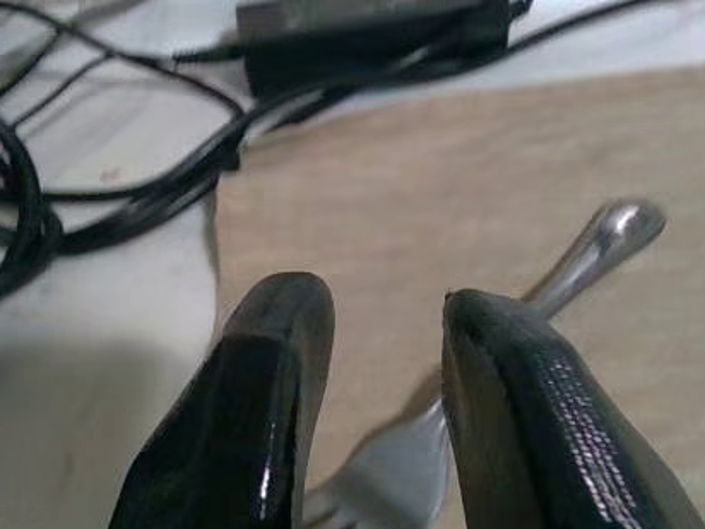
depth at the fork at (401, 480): 7.1in
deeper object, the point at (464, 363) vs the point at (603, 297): the point at (603, 297)
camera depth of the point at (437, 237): 9.8in
